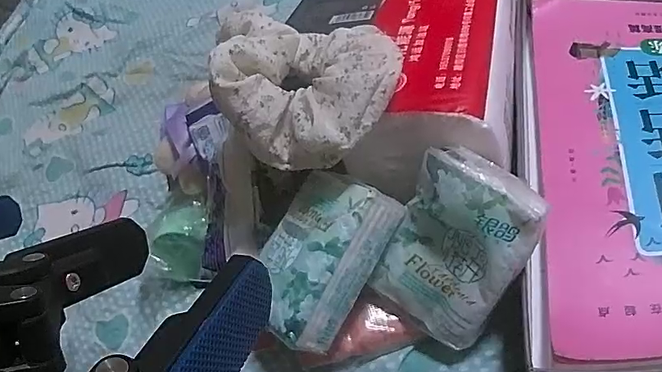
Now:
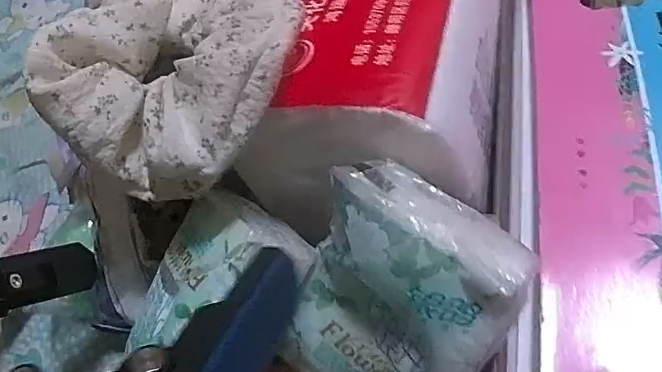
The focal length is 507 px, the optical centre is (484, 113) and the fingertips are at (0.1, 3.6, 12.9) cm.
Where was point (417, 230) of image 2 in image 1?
[483, 181]
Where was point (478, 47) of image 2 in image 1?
[506, 81]
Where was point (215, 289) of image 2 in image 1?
[342, 229]
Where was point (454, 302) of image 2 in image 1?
[503, 225]
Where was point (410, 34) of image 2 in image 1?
[469, 71]
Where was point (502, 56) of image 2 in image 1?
[516, 91]
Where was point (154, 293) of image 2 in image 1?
[278, 242]
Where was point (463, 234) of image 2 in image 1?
[508, 184]
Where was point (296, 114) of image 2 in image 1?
[399, 116]
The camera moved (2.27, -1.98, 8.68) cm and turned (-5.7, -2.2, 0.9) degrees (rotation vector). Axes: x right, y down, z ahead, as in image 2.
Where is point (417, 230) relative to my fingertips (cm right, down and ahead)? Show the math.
Same point in image 1: (483, 181)
Lens distortion: small
With the camera's turn undone = (483, 181) rotated by (5.7, 2.2, -0.9) degrees = (503, 130)
Shift in y = 130 - 230 = -100 px
Pixels from centre = 130 - 113 = 17 px
Depth = (focal length · move down - pixels from centre · move ahead) / shift = (507 · (-1.98) - 17 · 8.68) / (-100) = (-1003.86 - 147.56) / (-100) = -1151.42 / (-100) = 11.5 cm
Right of the camera = (x - centre x) · depth / focal length = (417 - 484) · 11.5 / 507 = -1.5 cm
Down from the camera = (y - centre y) · depth / focal length = (230 - 113) · 11.5 / 507 = 2.7 cm
Offset = (right, down, depth) - fingertips = (-1.5, 2.7, 11.5) - (0.1, 3.6, 12.9) = (-1.6, -0.9, -1.4) cm
If I closed now, would that point be between the fingertips? maybe
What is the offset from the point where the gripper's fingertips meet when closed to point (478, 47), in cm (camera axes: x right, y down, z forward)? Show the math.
Same point in image 1: (506, 81)
Lens distortion: small
With the camera's turn undone = (506, 81) rotated by (5.7, 2.2, -0.9) degrees = (525, 29)
Shift in x = 525 - 478 = 47 px
Pixels from centre = 525 - 484 = 41 px
Depth = (focal length · move right - pixels from centre · move ahead) / shift = (507 · 2.27 - 41 · 8.68) / 47 = (1150.89 - 355.88) / 47 = 795.01 / 47 = 16.9 cm
Right of the camera = (x - centre x) · depth / focal length = (478 - 484) · 16.9 / 507 = -0.2 cm
Down from the camera = (y - centre y) · depth / focal length = (47 - 113) · 16.9 / 507 = -2.2 cm
Offset = (right, down, depth) - fingertips = (-0.2, -2.2, 16.9) - (0.1, 3.6, 12.9) = (-0.3, -5.8, 4.0) cm
If I closed now, would that point be between the fingertips? no
